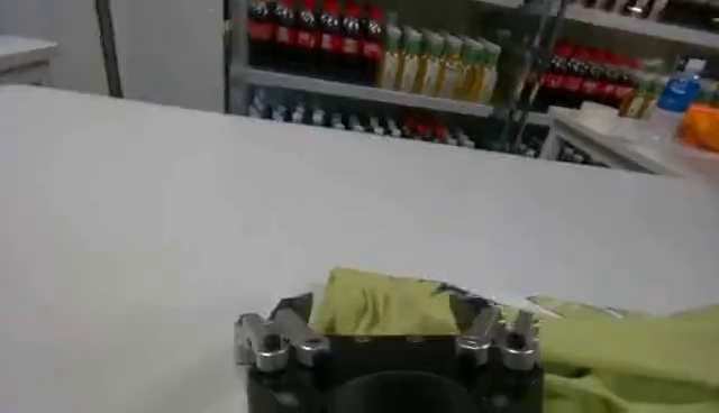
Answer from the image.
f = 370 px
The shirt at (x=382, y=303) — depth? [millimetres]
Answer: Close to 266 mm.
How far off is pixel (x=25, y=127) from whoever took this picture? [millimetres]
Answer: 432 mm.
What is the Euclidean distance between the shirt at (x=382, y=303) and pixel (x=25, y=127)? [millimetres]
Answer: It's about 471 mm.
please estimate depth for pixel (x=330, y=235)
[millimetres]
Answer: Roughly 347 mm.
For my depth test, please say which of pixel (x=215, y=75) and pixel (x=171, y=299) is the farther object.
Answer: Pixel (x=215, y=75) is further.
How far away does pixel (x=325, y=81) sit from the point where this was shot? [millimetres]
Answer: Around 1214 mm.
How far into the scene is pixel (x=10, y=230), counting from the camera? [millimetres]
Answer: Estimated at 281 mm.
